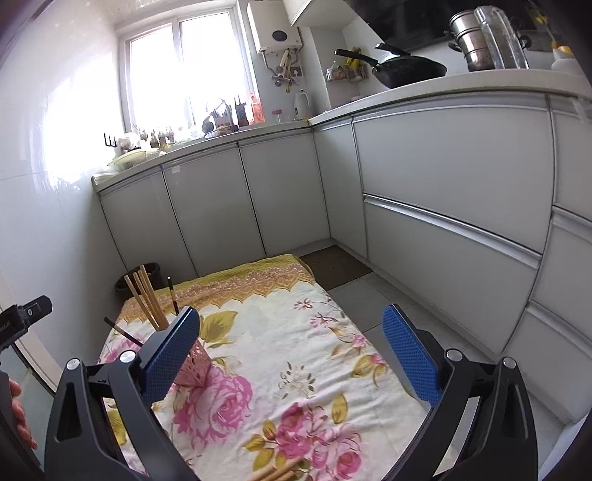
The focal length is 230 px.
real distance pixel (255, 152) to pixel (157, 252): 73 centimetres.
camera-to-pixel (255, 152) distance: 107 centimetres.
camera-to-pixel (382, 394) distance: 26 centimetres.
nearer to lens (pixel (144, 288) / pixel (117, 117)): Pixel (144, 288).
distance camera to pixel (184, 371): 31 centimetres.
pixel (377, 283) distance from lens: 100 centimetres.
pixel (157, 252) distance from lens: 107 centimetres.
